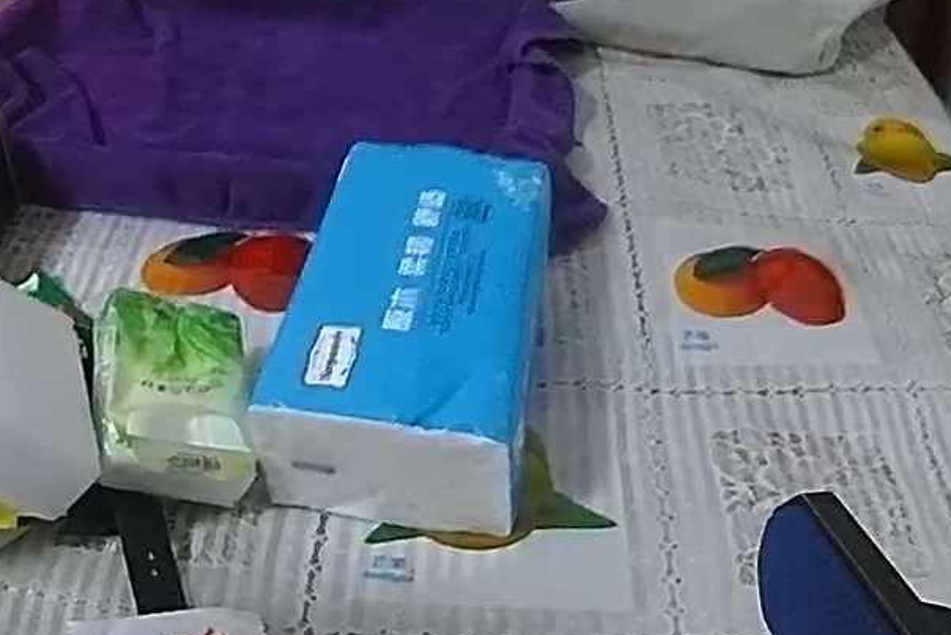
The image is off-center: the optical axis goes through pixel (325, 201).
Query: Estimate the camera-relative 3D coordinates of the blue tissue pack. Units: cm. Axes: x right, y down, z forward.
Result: [2.3, 3.9, 32.9]
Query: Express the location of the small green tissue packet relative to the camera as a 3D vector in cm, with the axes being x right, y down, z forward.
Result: [-6.2, 6.1, 33.2]
